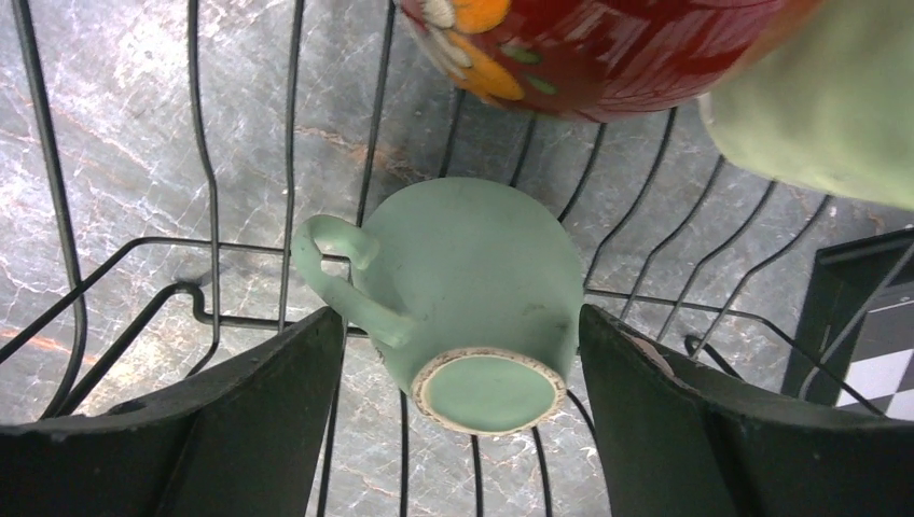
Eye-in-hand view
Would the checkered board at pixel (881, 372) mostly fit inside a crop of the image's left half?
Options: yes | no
no
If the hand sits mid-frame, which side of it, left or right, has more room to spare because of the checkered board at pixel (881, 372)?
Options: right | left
left
